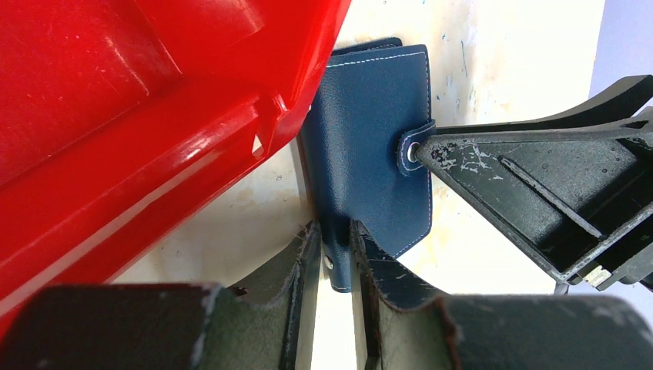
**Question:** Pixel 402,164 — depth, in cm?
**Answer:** Around 15.9cm.

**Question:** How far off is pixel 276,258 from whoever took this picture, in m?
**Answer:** Around 0.104m.

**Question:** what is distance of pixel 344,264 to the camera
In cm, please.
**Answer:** Around 15.4cm.

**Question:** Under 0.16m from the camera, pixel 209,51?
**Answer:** Yes.

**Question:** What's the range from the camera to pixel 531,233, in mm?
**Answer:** Around 148mm.

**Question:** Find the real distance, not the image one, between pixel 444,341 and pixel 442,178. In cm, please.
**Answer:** Around 12.1cm.

